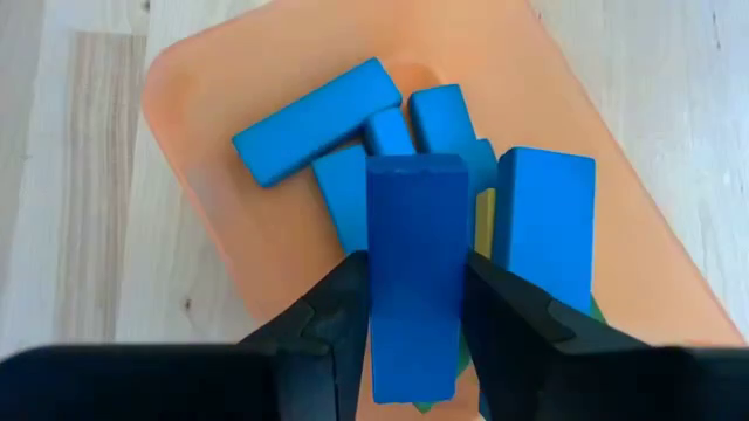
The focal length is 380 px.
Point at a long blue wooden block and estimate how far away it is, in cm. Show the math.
Position in the image: (386, 128)
Opposite edges: (367, 142), (407, 129)
Size in pixels = sqrt((407 - 367)^2 + (142 - 129)^2) = 42 px
Physical size ≈ 1.8 cm
Distance = focal length * physical size / size in pixels = 380 * 1.8 / 42 = 16.3 cm
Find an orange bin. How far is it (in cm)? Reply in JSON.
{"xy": [238, 70], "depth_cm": 18.2}
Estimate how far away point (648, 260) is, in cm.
19.1
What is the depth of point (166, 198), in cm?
17.1
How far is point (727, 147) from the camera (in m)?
0.203
